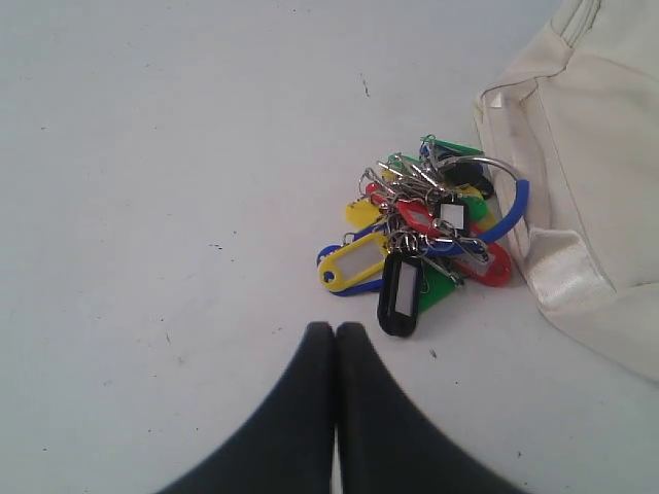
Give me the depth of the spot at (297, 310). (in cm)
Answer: Estimated at 28 centimetres.
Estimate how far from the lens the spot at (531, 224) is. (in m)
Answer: Roughly 0.28 metres from the viewpoint.
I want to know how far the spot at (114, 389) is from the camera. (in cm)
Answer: Approximately 24 centimetres.
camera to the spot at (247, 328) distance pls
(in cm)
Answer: That's 27 centimetres.
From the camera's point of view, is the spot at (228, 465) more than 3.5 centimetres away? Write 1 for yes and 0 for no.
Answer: 1
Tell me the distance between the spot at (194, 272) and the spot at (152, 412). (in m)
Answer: approx 0.09 metres
